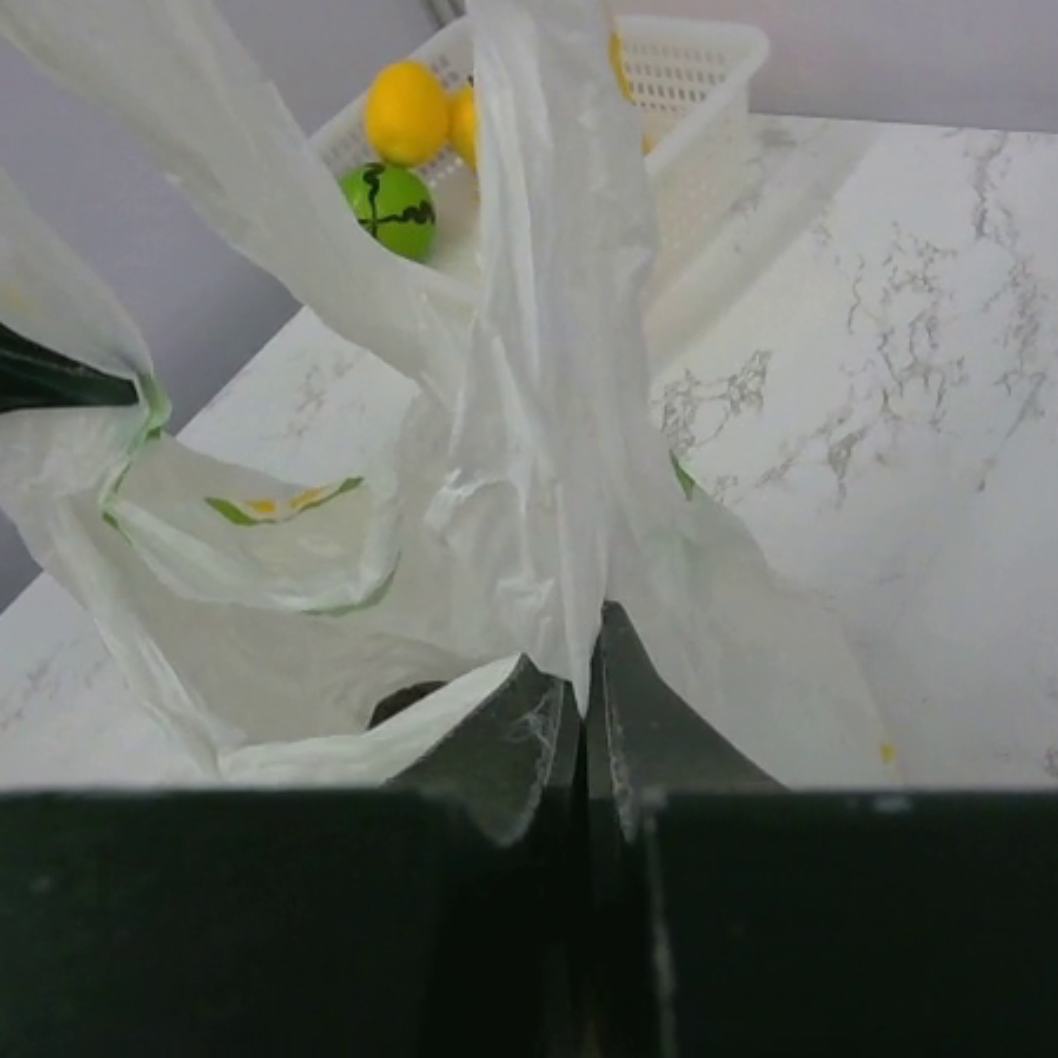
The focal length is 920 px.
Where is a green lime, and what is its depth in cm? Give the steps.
Location: (392, 203)
Opposite edges: (369, 163), (423, 255)
Apparent size = sqrt((423 - 369)^2 + (255 - 163)^2) = 107 px
Real size: about 7.8 cm
Distance = focal length * real size / apparent size = 920 * 7.8 / 107 = 67.1 cm
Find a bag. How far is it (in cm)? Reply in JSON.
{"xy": [260, 604], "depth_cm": 22.9}
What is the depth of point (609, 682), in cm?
10.7
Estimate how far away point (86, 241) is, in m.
0.711
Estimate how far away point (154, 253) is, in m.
0.751
